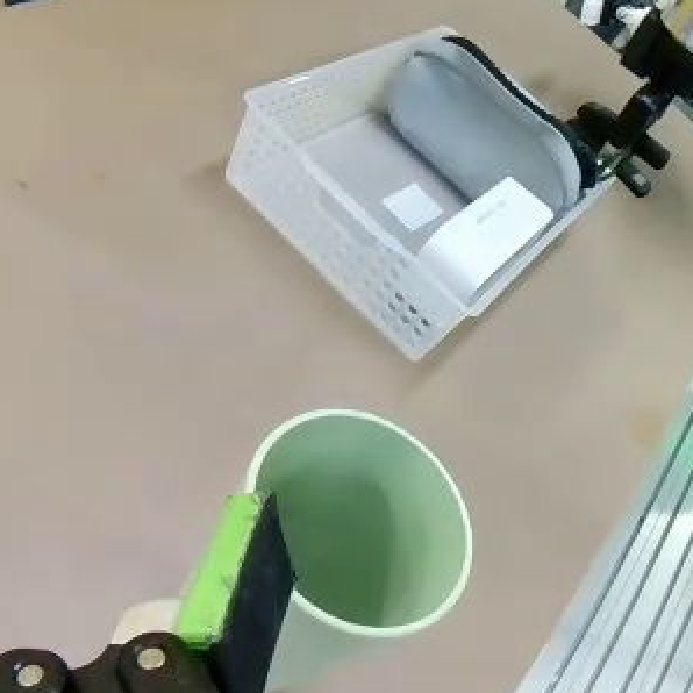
if the fingers only open to 22 cm, is the grey pouch narrow enough for them?
Answer:
Yep
Which horizontal direction in the frame leads the basket seen at [291, 166] to the grey pouch?
Answer:
right
With the pale green cup as the reference, is the grey pouch down or up on screen?
Answer:
up
Considering only the image's vertical axis, to reach the basket seen at [291, 166], which way does the pale green cup need to move?
Answer:
up
Answer farther or closer: relative to the camera, which way must the basket seen at [291, 166] move to reach the pale green cup?
Answer:
closer
